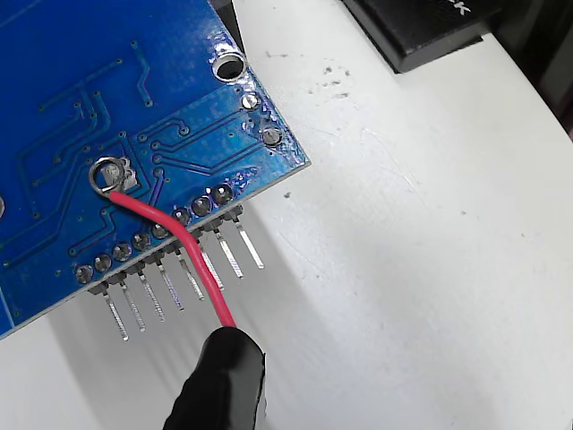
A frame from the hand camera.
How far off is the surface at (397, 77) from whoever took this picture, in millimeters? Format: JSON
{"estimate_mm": 221}
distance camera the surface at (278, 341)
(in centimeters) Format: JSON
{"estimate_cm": 19.6}
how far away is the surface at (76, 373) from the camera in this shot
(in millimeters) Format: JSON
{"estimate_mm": 196}
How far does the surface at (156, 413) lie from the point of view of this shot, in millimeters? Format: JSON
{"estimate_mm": 191}
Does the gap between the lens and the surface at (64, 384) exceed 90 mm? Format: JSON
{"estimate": true}
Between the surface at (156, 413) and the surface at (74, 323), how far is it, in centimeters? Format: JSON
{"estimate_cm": 4.3}
